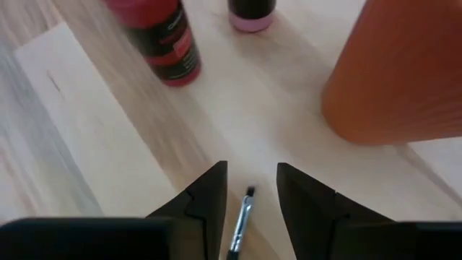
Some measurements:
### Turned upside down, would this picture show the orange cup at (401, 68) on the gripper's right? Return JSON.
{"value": "no"}

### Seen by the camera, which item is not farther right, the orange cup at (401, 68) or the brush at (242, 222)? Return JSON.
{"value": "the brush"}

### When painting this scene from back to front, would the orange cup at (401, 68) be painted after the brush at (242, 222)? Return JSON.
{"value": "yes"}

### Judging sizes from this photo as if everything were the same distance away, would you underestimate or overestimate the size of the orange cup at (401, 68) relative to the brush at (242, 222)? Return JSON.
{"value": "overestimate"}

